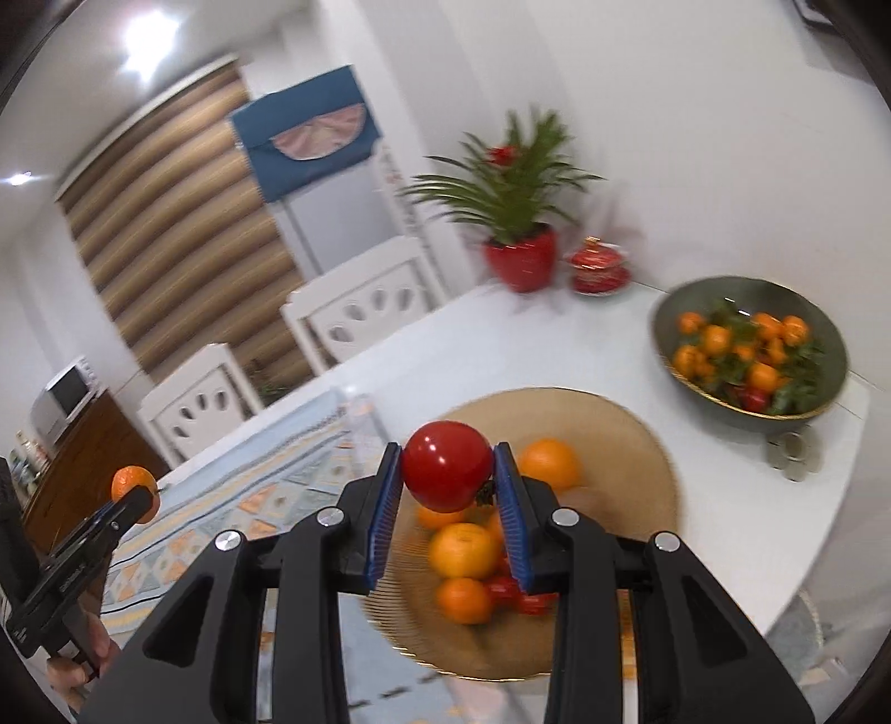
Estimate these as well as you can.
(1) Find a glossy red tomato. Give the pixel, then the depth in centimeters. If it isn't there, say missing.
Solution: (446, 464), 10.8 cm
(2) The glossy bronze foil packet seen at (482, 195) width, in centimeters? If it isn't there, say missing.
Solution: missing
